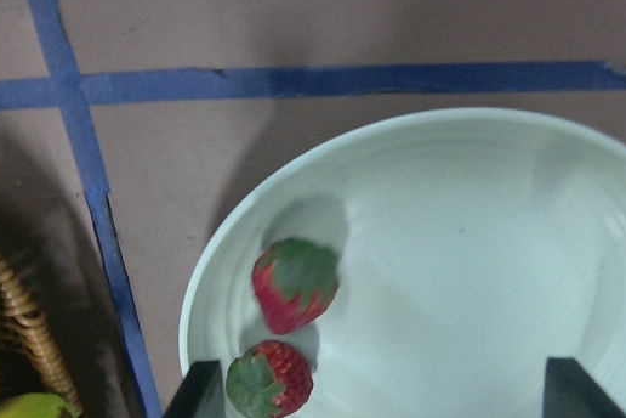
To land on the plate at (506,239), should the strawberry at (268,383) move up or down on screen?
up
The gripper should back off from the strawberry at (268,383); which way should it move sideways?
right
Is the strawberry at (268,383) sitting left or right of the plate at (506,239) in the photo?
left
